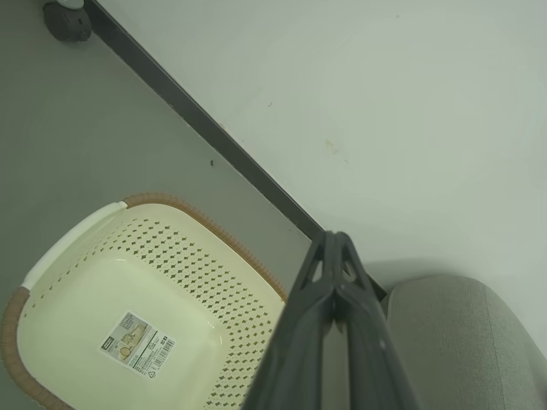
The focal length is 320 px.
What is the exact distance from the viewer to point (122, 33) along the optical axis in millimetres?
592

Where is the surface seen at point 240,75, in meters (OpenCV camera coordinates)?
(-0.054, -0.220, 0.574)

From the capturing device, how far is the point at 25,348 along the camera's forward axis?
14.41 inches

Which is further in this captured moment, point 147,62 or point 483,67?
point 147,62

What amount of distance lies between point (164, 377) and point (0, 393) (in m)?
0.17

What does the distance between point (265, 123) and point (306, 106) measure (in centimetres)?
9.0

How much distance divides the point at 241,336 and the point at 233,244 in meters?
0.17

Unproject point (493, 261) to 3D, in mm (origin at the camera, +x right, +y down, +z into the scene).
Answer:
(497, 127, 638)

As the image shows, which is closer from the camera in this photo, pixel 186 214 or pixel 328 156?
pixel 186 214

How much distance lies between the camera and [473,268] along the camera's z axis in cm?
66.9

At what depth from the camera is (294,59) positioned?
0.52 m

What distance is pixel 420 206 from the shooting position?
2.025 ft

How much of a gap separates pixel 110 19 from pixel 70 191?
12.14 inches

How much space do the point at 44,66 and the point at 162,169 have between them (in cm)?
21.4

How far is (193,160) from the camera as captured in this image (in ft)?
2.11

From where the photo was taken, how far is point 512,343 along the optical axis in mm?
520

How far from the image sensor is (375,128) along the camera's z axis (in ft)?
1.80

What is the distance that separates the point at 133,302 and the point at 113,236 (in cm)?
10.1

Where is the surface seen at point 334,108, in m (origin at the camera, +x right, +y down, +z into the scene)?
(0.106, -0.167, 0.553)

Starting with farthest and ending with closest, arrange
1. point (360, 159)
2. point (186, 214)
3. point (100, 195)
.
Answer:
point (360, 159) → point (100, 195) → point (186, 214)

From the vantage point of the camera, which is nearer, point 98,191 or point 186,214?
point 186,214

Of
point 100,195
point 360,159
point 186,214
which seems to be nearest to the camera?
point 186,214

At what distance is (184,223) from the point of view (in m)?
0.43
